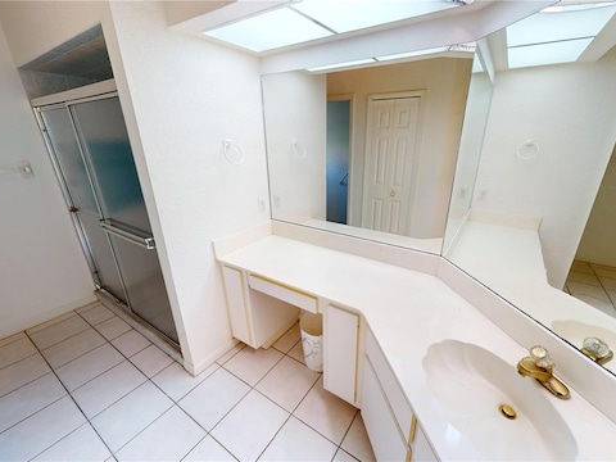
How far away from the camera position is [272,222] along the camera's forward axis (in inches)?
81.4

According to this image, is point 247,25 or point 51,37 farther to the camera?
point 51,37

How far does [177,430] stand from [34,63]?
103 inches

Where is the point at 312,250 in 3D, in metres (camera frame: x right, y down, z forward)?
(0.05, 0.14, 1.79)

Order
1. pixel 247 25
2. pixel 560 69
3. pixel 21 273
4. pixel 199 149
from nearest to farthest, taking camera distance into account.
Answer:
pixel 560 69, pixel 247 25, pixel 199 149, pixel 21 273

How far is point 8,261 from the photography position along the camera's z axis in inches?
86.6

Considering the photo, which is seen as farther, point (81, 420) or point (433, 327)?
point (81, 420)

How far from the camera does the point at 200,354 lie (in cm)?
177

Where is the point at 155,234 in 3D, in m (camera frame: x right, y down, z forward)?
(-0.81, 0.02, 1.47)

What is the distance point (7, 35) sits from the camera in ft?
6.46

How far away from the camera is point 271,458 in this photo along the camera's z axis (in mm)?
1263

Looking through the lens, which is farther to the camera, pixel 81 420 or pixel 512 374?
pixel 81 420

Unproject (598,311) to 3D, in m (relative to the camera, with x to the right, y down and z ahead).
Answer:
(0.92, 0.25, 0.72)

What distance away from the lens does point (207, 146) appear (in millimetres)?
1532

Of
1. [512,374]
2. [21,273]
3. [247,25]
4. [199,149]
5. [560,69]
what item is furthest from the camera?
[21,273]

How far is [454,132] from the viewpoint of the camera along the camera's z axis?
122cm

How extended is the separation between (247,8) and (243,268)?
1.27 m

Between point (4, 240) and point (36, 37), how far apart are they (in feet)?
4.89

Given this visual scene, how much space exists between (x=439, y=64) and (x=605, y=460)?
5.04 feet

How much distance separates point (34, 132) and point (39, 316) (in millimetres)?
1523

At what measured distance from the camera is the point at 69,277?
2.50 metres

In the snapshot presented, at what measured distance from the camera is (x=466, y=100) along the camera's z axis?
3.75 feet

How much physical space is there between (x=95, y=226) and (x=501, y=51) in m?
3.03
